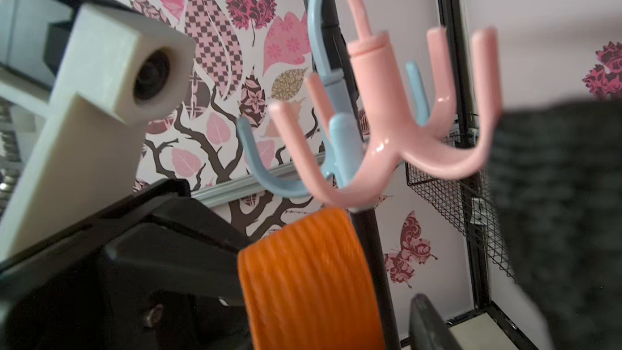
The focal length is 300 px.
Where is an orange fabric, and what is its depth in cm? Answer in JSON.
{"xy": [320, 300], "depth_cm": 7.8}
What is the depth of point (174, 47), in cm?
11.5
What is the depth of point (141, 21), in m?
0.10
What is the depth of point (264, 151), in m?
0.60
